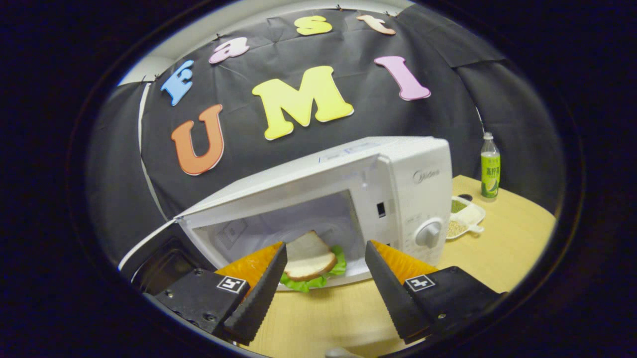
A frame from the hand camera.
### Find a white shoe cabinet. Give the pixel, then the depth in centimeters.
white shoe cabinet not visible

### Where in the image can you see the control knob?
(x=429, y=233)

### Is pixel (x=260, y=278) at a shallower depth than pixel (x=236, y=79)? Write 1 for yes and 0 for no.
1

### Point to a sandwich, then give the depth in centimeters.
(x=309, y=260), 26.0 cm

